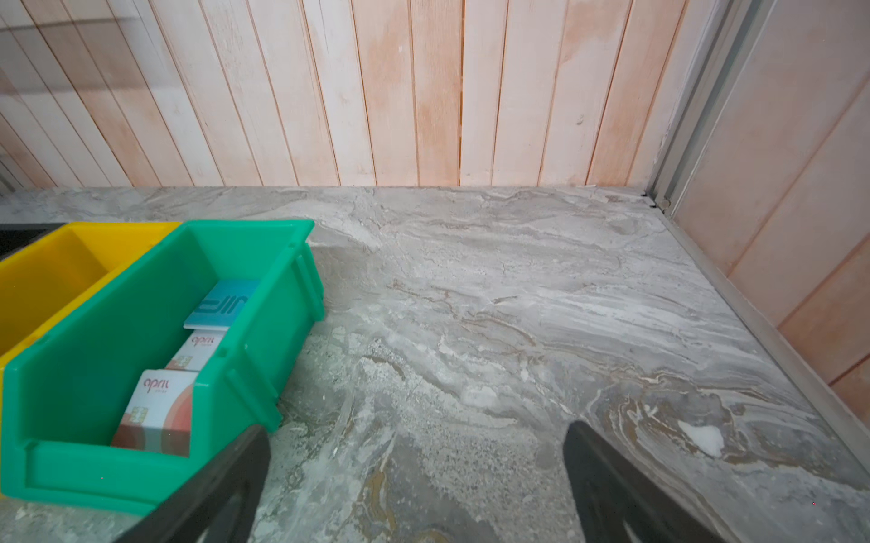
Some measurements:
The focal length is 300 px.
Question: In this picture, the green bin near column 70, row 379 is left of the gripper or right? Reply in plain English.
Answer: That's left.

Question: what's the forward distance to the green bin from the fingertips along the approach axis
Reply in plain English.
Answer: Roughly 2.8 inches ahead of the tips.

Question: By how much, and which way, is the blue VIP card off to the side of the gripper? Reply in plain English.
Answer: 6.4 inches to the left, roughly.

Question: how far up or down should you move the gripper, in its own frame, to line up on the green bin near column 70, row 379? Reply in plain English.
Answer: Go 1.8 inches down.

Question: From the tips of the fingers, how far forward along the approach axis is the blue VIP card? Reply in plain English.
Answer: 6.3 inches forward.

